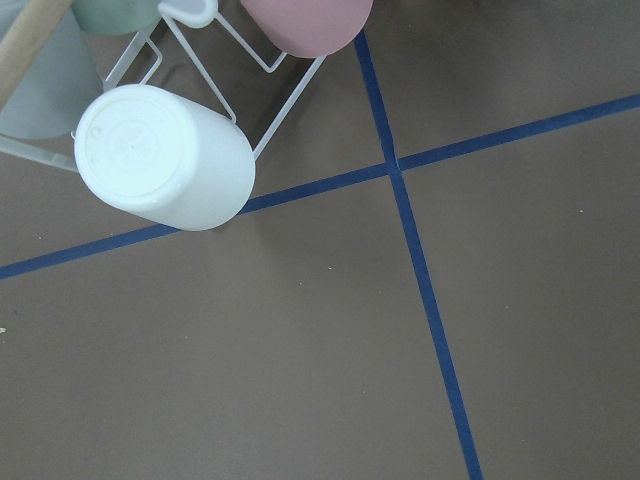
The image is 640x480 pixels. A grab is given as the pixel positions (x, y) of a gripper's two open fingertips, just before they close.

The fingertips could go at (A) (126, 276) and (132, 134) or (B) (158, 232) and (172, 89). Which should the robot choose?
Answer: B

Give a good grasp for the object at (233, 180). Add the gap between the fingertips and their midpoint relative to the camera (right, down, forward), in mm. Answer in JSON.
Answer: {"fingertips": [[142, 235], [200, 85]], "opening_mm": 80, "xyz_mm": [-75, -41, 233]}

